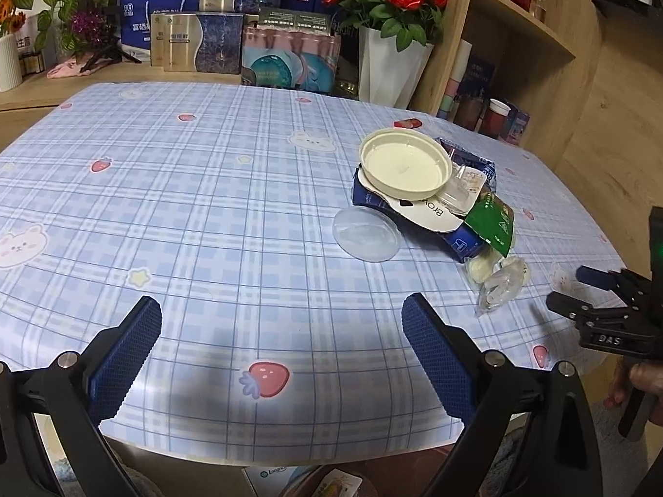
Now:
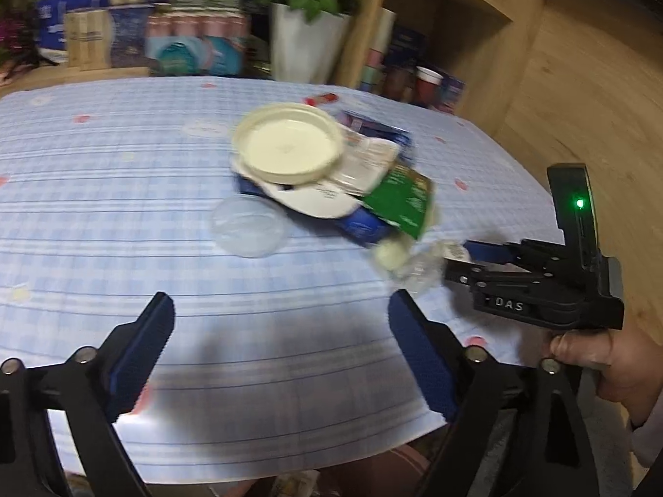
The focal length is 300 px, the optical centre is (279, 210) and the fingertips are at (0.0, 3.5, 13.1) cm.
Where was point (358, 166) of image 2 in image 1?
[457, 190]
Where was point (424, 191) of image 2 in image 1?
[508, 217]
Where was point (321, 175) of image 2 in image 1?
[433, 195]
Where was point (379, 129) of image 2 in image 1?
[466, 158]
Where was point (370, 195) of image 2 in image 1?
[469, 216]
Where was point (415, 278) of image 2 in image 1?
[500, 289]
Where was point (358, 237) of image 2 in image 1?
[458, 251]
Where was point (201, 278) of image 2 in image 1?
[330, 276]
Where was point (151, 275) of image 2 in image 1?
[284, 270]
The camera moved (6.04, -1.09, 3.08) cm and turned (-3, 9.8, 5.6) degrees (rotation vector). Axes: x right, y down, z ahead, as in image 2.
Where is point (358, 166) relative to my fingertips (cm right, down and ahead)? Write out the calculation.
Same point in image 1: (457, 190)
Lens distortion: too large to triangulate
Estimated depth ≈ 26.3 cm
Right of the camera ≈ 7.2 cm
Down from the camera ≈ -4.0 cm
Offset = (right, down, depth) − fingertips = (7.2, -4.0, 26.3) − (0.0, 3.5, 13.1) = (7.2, -7.5, 13.2) cm
Between the fingers? no
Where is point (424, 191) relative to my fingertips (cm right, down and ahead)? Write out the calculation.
Same point in image 1: (508, 217)
Lens distortion: too large to triangulate
Estimated depth ≈ 25.2 cm
Right of the camera ≈ 13.3 cm
Down from the camera ≈ -1.8 cm
Offset = (right, down, depth) − fingertips = (13.3, -1.8, 25.2) − (0.0, 3.5, 13.1) = (13.3, -5.3, 12.1) cm
Between the fingers? no
